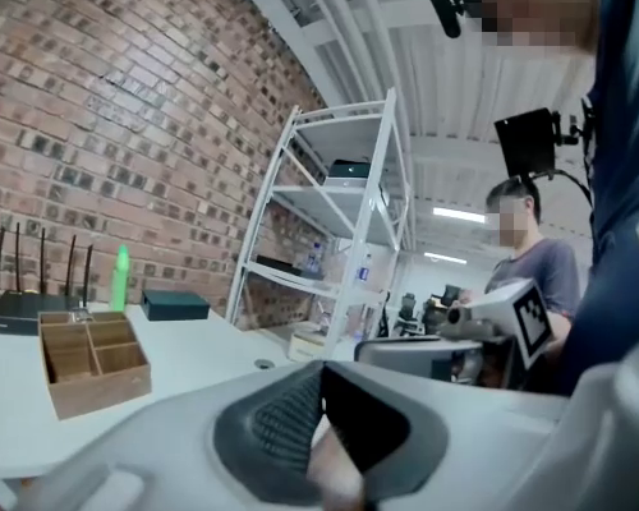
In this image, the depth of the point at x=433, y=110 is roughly 155.6 centimetres.
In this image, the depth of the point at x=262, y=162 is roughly 97.2 centimetres.
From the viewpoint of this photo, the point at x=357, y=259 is 67.2 centimetres away.
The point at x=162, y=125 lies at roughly 51.6 centimetres from the camera.
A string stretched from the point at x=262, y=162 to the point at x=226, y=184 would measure 25.8 centimetres.
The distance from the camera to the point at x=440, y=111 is 153.6 centimetres.
